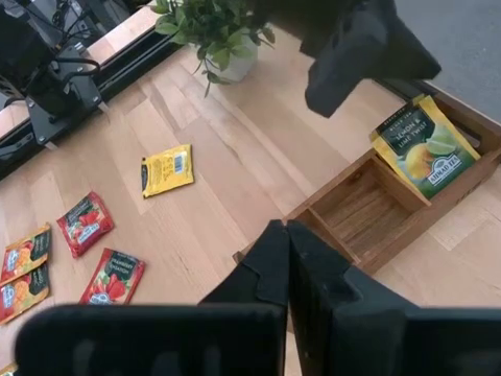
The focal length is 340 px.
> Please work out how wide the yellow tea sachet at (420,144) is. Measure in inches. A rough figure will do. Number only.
3
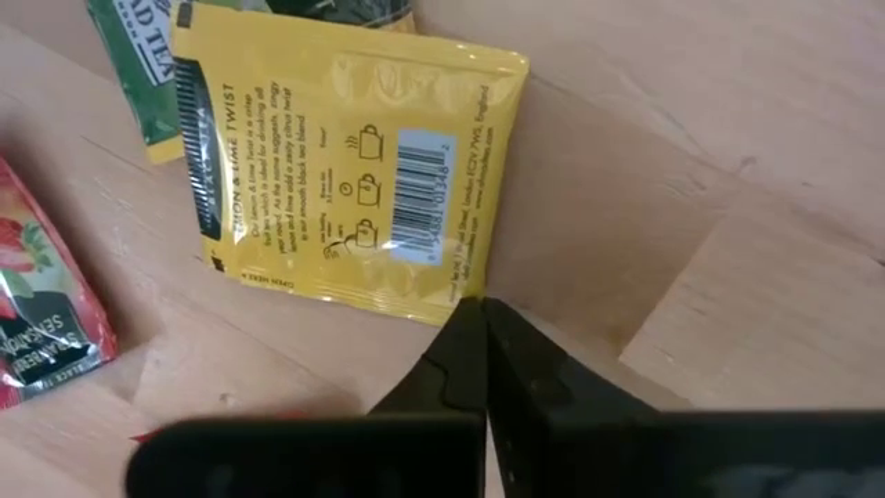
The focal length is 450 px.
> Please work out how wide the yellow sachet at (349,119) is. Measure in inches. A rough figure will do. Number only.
3
